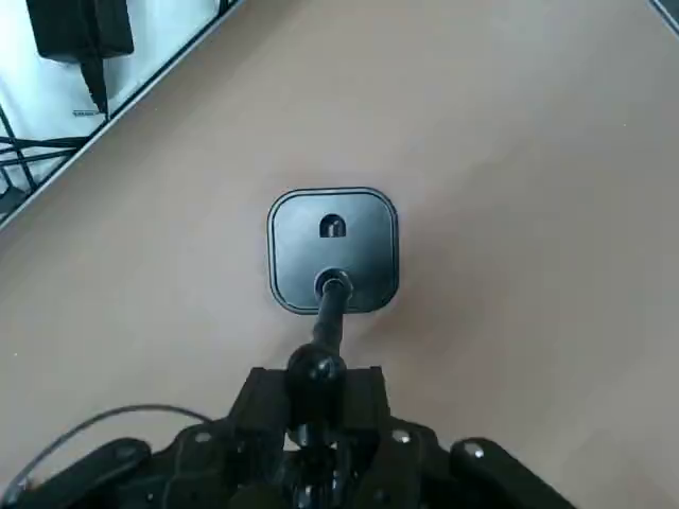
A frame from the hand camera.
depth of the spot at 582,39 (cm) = 40.5
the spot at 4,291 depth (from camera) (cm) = 41.1
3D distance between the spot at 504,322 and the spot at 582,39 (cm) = 29.4
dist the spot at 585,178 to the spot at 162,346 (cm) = 46.0
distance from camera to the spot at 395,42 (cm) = 40.4
